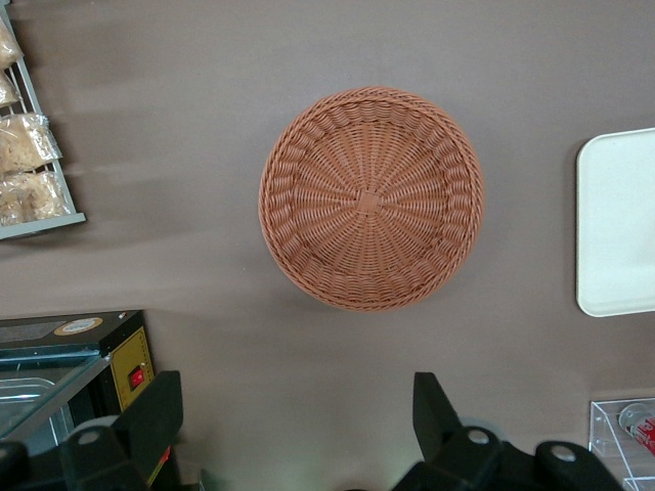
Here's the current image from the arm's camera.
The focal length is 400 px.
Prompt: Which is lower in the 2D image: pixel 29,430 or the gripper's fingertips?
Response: pixel 29,430

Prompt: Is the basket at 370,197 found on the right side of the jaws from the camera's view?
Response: yes

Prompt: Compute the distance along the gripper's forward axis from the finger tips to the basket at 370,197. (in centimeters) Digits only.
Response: 41.3

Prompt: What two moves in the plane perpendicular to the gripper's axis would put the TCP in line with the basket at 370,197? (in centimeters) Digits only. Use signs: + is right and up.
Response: 7.2, 5.9

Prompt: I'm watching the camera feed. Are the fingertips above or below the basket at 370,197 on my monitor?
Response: below

